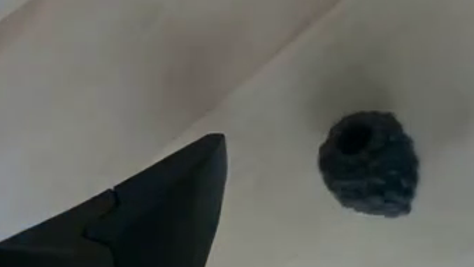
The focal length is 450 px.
Locate the tiny dark berry and estimate the distance from the camera (centimetres).
(368, 162), 10 centimetres
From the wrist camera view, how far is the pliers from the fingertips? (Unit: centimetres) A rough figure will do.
I'd need a view that shows the pliers, and this one doesn't.
